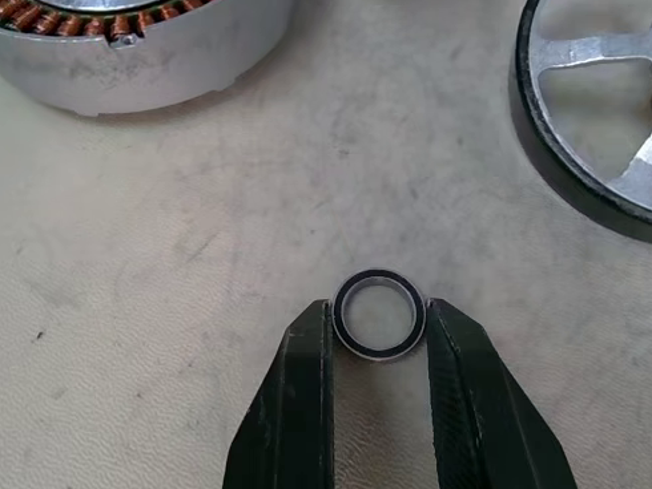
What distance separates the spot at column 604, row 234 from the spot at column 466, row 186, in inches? Close to 1.2 in.
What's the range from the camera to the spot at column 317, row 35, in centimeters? Maybe 14.1 cm.
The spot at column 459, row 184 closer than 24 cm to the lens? yep
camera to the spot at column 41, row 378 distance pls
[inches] The camera is 4.2 in from the spot at column 41, row 378.
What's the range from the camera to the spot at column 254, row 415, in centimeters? Roughly 7.4 cm from the viewpoint.
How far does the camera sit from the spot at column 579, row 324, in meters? Maybe 0.107 m.
